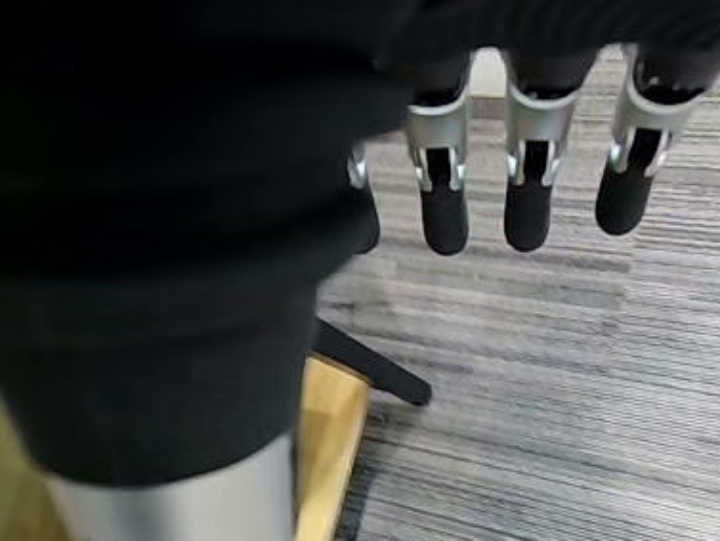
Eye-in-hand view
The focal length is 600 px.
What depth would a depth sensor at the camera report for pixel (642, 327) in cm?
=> Roughly 55.5 centimeters
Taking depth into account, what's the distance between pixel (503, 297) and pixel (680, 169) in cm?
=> Roughly 21.4 centimeters
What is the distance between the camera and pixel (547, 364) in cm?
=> Roughly 57.3 centimeters
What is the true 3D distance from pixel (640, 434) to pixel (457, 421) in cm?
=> Roughly 17.2 centimeters
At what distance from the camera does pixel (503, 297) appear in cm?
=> Roughly 61.4 centimeters
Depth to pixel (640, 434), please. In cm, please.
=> Roughly 52.0 centimeters
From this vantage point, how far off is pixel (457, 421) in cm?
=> Roughly 58.2 centimeters
